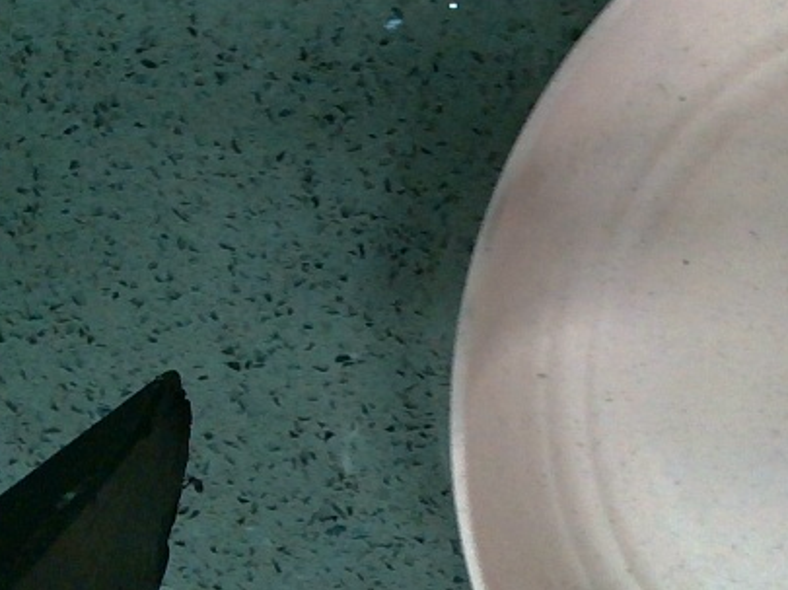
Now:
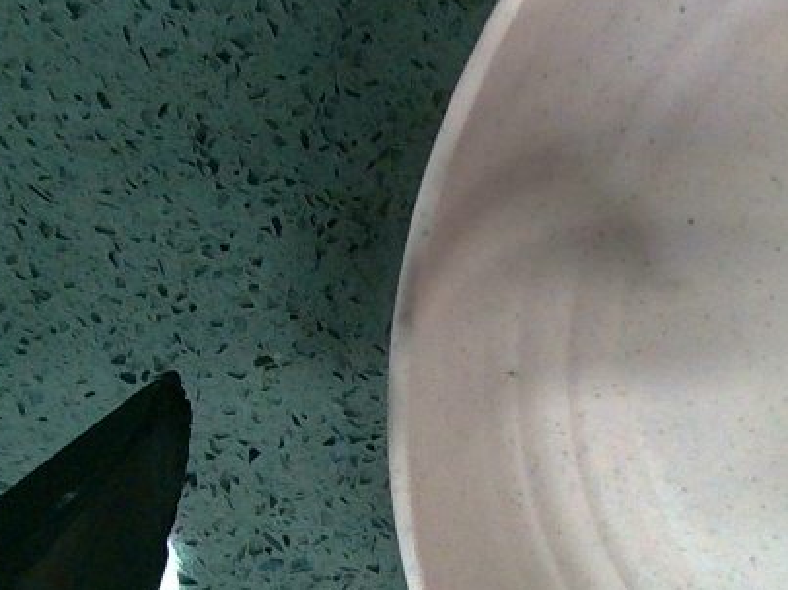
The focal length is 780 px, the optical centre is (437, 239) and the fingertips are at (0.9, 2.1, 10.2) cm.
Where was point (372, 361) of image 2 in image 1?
[428, 363]
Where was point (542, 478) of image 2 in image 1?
[562, 465]
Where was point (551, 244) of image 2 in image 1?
[577, 275]
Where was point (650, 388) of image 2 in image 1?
[652, 396]
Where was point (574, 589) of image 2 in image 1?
[586, 561]
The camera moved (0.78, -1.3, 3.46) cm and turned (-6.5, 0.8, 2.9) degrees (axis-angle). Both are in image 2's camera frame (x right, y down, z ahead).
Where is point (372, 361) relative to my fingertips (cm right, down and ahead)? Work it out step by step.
Same point in image 1: (428, 363)
Lens distortion: small
Without the rotation = (428, 363) rotated by (6.5, -0.8, -2.9) degrees = (421, 274)
Disparity in y = 274 - 361 = -87 px
Pixels from centre = 274 - 239 = 35 px
Depth = (focal length * move down - pixels from centre * move ahead) / disparity = (780 * (-1.3) - 35 * 3.46) / (-87) = (-1014 - 121.1) / (-87) = -1135.1 / (-87) = 13.0 cm
Right of the camera = (x - centre x) * depth / focal length = (372 - 437) * 13.0 / 780 = -1.1 cm
Down from the camera = (y - centre y) * depth / focal length = (361 - 239) * 13.0 / 780 = 2.0 cm
From the fingertips = (right, down, depth) - fingertips = (-1.1, 2.0, 13.0) - (0.9, 2.1, 10.2) = (-2.0, -0.1, 2.8) cm
Would closing now pinch that exact spot? no
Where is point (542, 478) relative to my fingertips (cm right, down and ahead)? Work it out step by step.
Same point in image 1: (562, 465)
Lens distortion: small
Without the rotation = (562, 465) rotated by (6.5, -0.8, -2.9) degrees = (557, 365)
Disparity in y = 365 - 478 = -113 px
Pixels from centre = 365 - 239 = 126 px
Depth = (focal length * move down - pixels from centre * move ahead) / disparity = (780 * (-1.3) - 126 * 3.46) / (-113) = (-1014 - 435.96) / (-113) = -1449.96 / (-113) = 12.8 cm
Right of the camera = (x - centre x) * depth / focal length = (542 - 437) * 12.8 / 780 = 1.7 cm
Down from the camera = (y - centre y) * depth / focal length = (478 - 239) * 12.8 / 780 = 3.9 cm
From the fingertips = (right, down, depth) - fingertips = (1.7, 3.9, 12.8) - (0.9, 2.1, 10.2) = (0.8, 1.8, 2.6) cm
Would closing now pinch that exact spot? no
